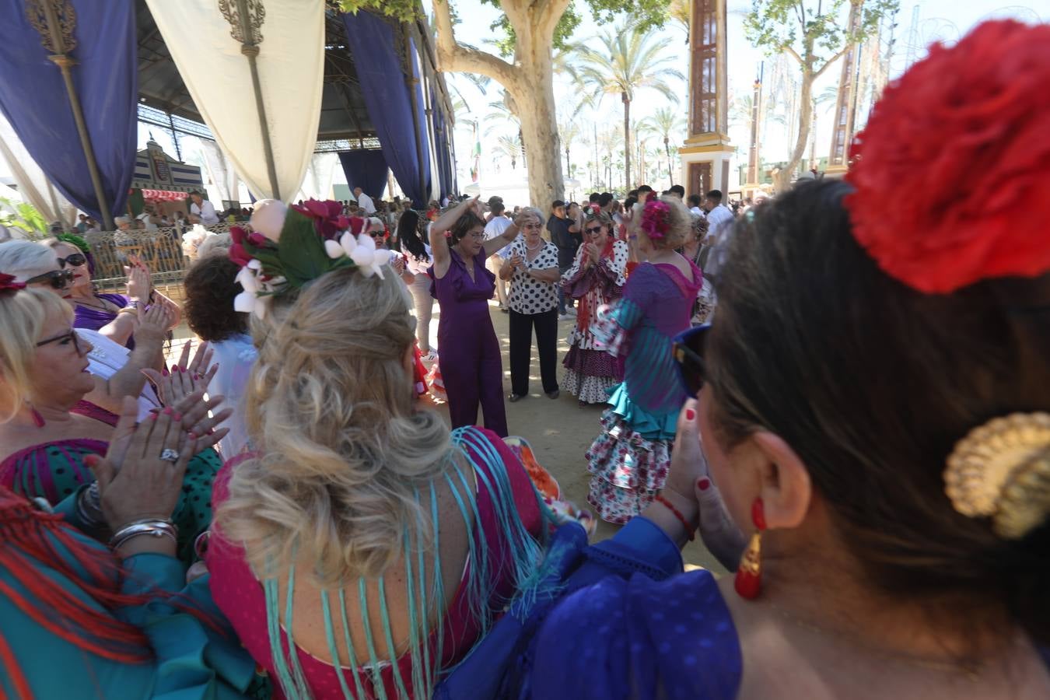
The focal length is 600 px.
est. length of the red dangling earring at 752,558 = 6.7 centimeters
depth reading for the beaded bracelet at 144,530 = 59.0 centimeters
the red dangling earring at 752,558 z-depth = 39.3 centimeters
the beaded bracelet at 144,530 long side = 6.8 centimeters
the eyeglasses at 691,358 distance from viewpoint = 47.2 centimeters
